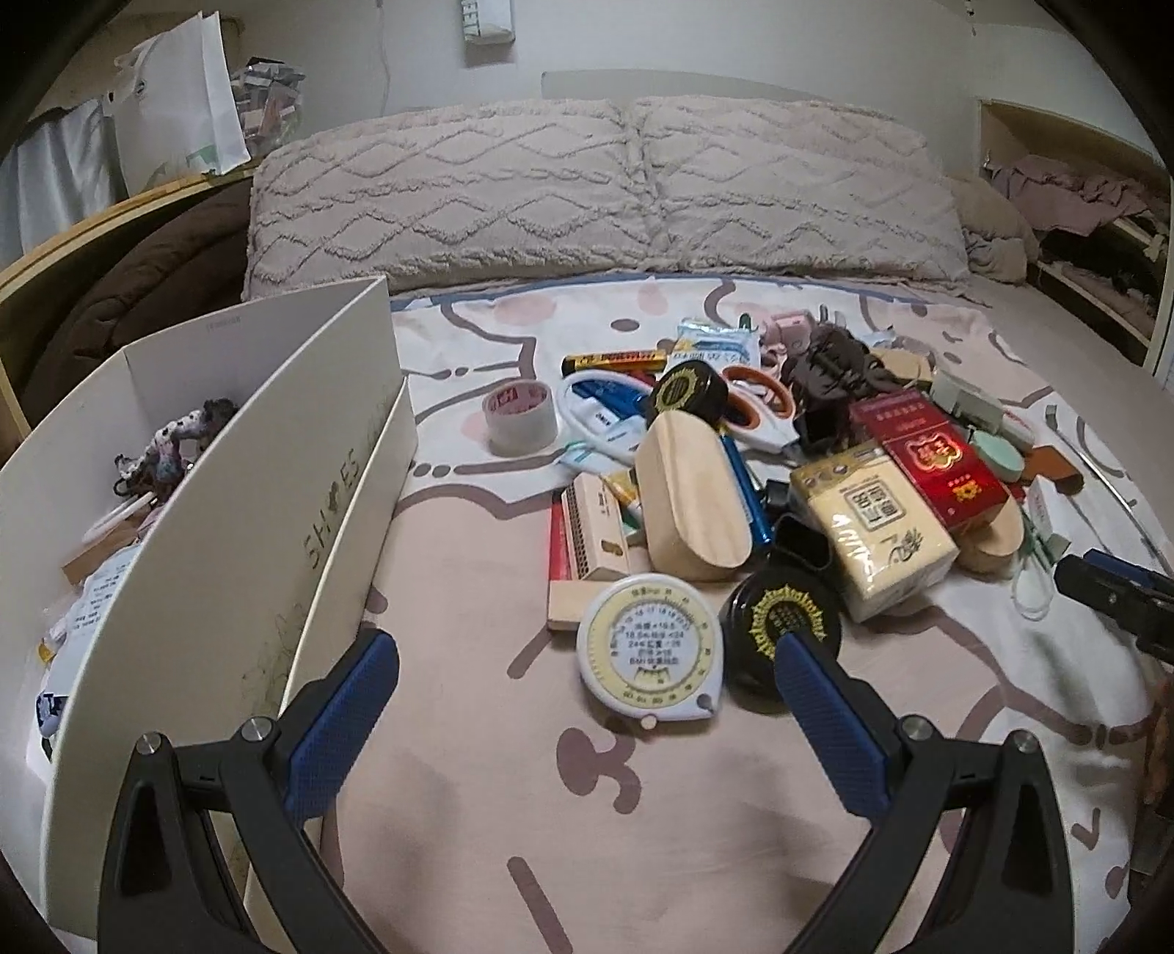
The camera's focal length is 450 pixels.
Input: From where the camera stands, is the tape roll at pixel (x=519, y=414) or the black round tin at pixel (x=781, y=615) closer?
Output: The black round tin.
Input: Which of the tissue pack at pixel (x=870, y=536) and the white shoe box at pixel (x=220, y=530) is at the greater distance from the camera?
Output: The tissue pack.
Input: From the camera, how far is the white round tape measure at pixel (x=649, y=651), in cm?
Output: Around 14.8 centimeters.
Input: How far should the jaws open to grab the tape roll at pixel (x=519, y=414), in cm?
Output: Around 4.3 centimeters.
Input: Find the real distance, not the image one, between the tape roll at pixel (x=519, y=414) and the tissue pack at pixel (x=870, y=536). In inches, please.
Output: Around 7.7 inches.
